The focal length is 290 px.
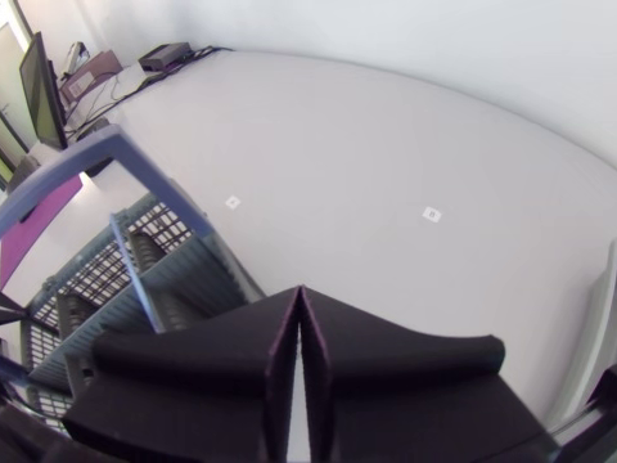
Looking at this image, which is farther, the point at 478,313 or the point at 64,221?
the point at 64,221

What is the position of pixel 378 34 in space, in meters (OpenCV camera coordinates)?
(0.130, -0.356, 0.432)

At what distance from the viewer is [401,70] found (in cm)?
46.3

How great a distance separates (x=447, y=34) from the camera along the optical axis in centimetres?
34.7

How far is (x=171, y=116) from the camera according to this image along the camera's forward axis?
21.33 inches

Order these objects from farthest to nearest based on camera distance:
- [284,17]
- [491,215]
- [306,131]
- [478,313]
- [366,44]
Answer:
1. [284,17]
2. [366,44]
3. [306,131]
4. [491,215]
5. [478,313]

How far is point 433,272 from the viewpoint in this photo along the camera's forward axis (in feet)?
0.837

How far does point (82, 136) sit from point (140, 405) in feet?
2.475

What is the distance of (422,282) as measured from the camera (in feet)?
0.829

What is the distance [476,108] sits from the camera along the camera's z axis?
1.228 feet

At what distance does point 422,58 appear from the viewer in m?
0.416

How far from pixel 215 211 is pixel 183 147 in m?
0.187

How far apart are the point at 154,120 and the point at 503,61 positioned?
2.258ft

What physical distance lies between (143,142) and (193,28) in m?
0.557

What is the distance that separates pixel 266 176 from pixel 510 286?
12.21 inches

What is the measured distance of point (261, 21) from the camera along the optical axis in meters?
0.573

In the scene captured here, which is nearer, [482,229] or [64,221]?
[482,229]

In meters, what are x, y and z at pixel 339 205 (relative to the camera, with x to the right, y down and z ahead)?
(0.035, -0.029, 0.320)

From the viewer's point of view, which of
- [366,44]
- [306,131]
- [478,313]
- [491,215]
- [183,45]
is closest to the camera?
[478,313]

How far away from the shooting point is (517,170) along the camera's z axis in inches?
11.66

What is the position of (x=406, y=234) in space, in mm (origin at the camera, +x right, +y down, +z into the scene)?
(99, 4, 283)

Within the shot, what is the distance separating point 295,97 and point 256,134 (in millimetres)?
113

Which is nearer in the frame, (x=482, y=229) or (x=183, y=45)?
(x=482, y=229)
